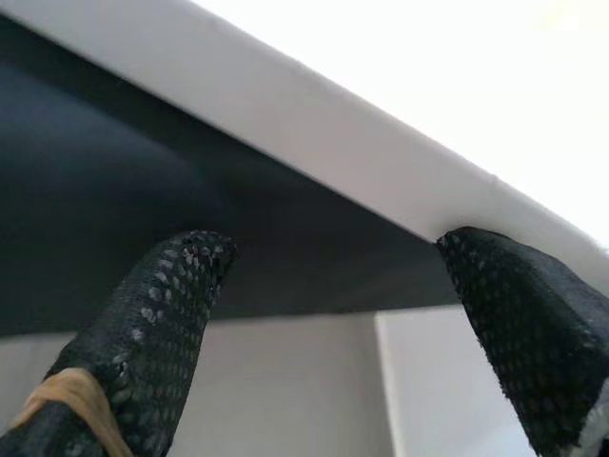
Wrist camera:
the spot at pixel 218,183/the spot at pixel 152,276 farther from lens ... The spot at pixel 218,183.
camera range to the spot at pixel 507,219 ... 84 millimetres.
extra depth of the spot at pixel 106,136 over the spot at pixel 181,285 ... 21 millimetres.
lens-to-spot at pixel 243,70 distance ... 70 millimetres.
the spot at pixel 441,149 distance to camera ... 80 millimetres.
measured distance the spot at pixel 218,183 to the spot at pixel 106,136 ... 29 millimetres.
